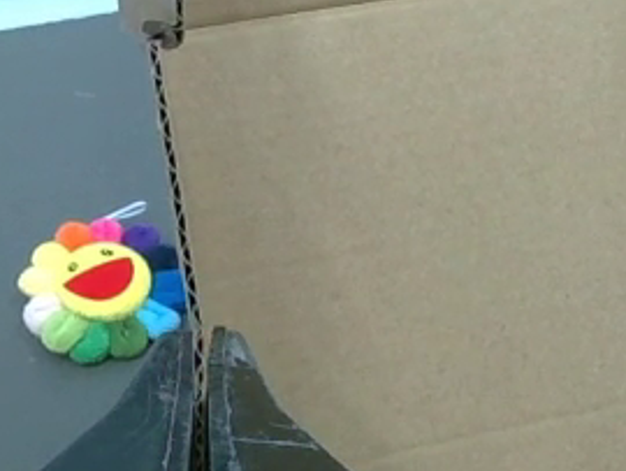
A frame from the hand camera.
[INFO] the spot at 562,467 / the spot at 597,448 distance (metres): 0.008
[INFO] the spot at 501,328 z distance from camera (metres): 0.178
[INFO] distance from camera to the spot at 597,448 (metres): 0.182
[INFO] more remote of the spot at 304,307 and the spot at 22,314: spot at 22,314
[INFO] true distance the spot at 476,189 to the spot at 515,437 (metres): 0.048
